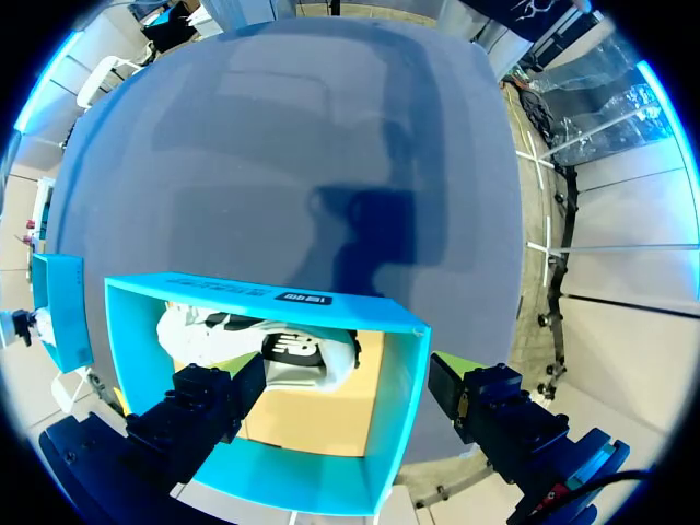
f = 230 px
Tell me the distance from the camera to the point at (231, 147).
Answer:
30.4 cm.
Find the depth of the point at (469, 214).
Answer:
31.4 cm.
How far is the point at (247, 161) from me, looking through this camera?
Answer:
30.5 cm.
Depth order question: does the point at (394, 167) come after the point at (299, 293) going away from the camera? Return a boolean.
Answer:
True
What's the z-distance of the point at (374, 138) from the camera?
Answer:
31.0 cm.
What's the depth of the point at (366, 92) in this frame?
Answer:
30.8 cm.
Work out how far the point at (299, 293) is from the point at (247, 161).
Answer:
22.1 cm.
